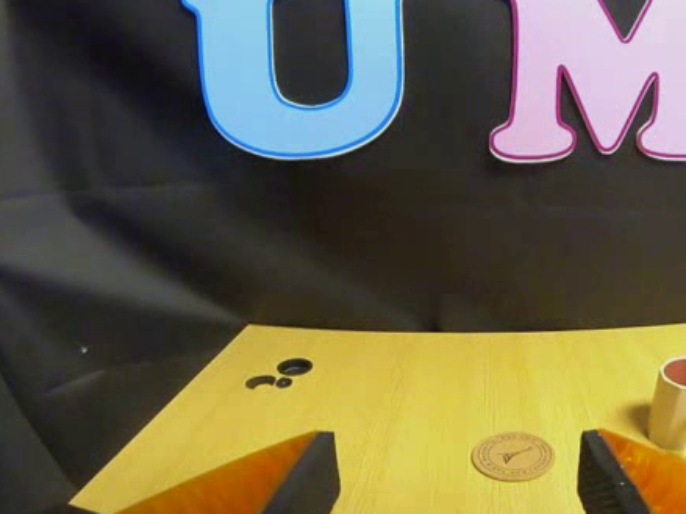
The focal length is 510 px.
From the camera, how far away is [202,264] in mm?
774

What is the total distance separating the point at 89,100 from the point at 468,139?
1.925ft

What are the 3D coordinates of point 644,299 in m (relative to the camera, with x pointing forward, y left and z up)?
(0.676, -0.463, -0.084)

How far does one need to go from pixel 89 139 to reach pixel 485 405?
72.2 centimetres

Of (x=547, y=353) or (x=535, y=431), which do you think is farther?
(x=547, y=353)

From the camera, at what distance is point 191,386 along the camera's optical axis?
66.3 cm

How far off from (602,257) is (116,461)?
71.9 cm

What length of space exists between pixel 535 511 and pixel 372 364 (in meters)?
0.357

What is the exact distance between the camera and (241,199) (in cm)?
72.2

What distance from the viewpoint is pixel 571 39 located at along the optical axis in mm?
535

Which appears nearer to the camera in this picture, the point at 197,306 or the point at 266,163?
the point at 266,163

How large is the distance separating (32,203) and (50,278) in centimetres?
13.4

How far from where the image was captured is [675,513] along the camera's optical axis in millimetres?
85

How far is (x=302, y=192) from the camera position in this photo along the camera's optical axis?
70.2 cm

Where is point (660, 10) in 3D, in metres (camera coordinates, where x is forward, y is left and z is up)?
(0.486, -0.402, 0.373)

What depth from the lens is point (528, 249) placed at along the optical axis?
2.224 feet

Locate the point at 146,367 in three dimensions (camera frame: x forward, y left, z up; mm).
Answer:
(778, 336, -210)

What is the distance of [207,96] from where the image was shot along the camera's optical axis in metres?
0.647

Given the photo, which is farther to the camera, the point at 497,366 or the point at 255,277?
the point at 255,277

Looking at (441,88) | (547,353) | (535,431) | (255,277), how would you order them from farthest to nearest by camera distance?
1. (255,277)
2. (547,353)
3. (441,88)
4. (535,431)

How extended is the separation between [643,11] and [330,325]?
2.317ft

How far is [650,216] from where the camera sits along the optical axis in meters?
0.617

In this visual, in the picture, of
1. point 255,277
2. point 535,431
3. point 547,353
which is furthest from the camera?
point 255,277
